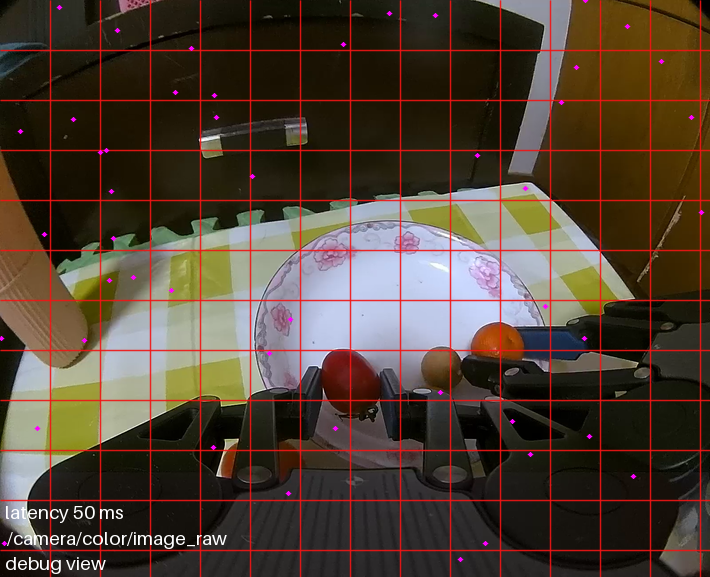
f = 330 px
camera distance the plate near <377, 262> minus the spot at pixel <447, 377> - 0.069 metres
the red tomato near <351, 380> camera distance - 0.142 metres
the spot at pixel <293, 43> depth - 0.200 metres
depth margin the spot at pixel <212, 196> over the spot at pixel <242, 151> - 0.039 metres
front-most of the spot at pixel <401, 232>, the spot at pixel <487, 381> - the spot at pixel <487, 381>
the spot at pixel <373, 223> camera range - 0.249 metres
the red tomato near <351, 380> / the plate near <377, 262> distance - 0.129 metres
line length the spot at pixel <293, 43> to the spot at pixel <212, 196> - 0.158 metres
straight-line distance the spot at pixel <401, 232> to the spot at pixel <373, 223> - 0.023 metres
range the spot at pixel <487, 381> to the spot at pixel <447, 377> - 0.029 metres
